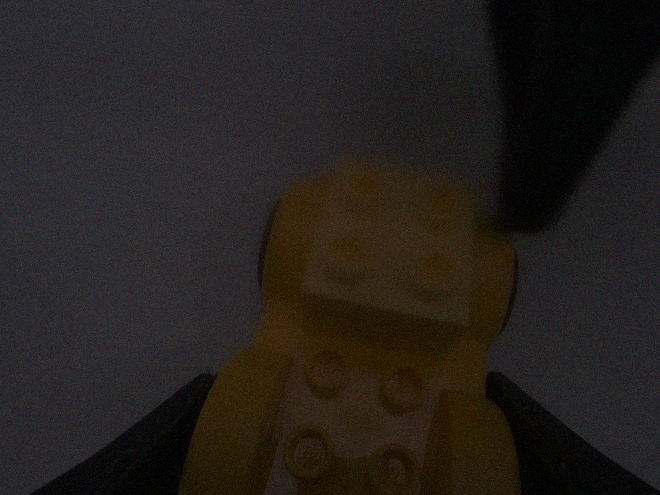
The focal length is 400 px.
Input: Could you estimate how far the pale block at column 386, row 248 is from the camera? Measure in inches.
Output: Roughly 3.0 inches from the viewpoint.
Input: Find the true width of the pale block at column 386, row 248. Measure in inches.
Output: That'd be about 1.1 inches.
